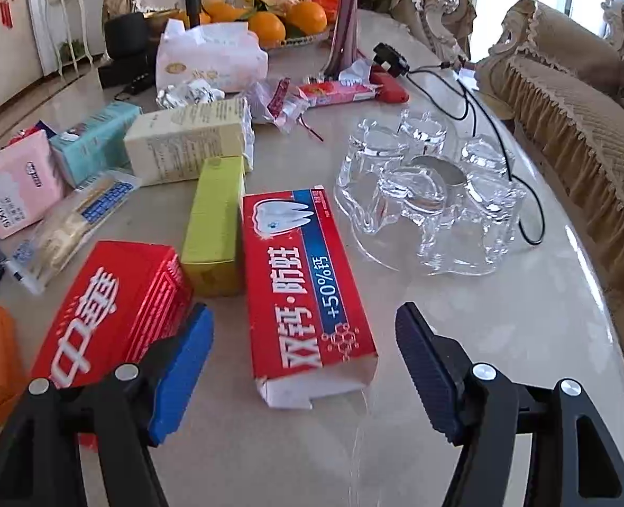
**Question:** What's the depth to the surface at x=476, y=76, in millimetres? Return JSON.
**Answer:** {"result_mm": 1049}

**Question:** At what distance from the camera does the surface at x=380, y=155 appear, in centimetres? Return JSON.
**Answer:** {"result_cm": 19.0}

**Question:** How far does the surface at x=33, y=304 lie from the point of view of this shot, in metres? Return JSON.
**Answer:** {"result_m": 0.152}

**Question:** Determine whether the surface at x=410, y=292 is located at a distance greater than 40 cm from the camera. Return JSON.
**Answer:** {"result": false}

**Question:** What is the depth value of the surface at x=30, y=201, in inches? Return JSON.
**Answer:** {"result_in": 7.3}

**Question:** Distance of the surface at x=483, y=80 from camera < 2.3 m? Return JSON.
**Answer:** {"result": true}

